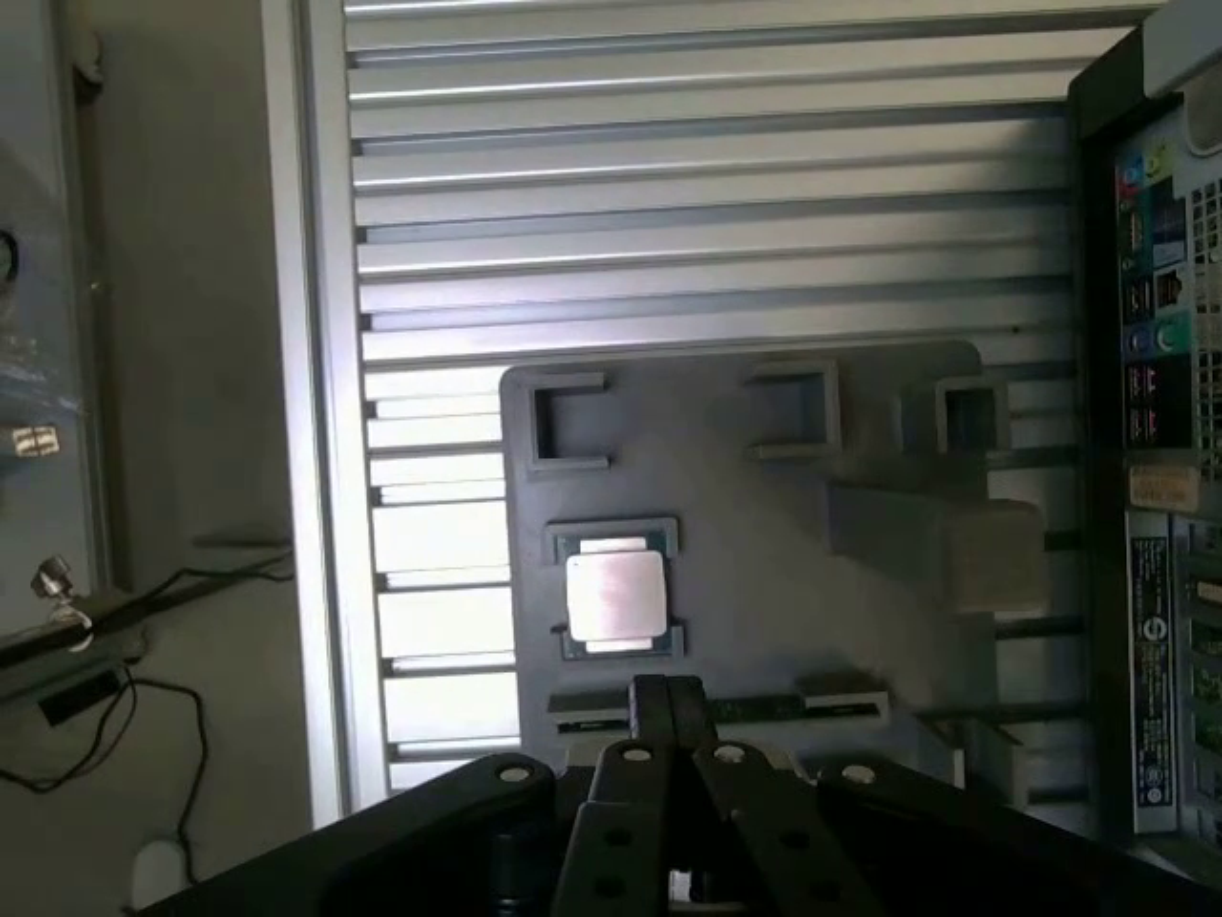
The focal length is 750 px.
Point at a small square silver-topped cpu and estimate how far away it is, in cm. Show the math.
Position in the image: (613, 591)
Edge pixels: (568, 599), (665, 593)
Span in pixels = sqrt((665 - 568)**2 + (599 - 593)**2) = 97 px
Actual span ~ 4.1 cm
Depth = focal length * actual span / span in pixels = 750 * 4.1 / 97 = 31.7 cm
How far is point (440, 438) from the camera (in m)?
0.339
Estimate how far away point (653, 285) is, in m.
0.338
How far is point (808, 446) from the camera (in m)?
0.301
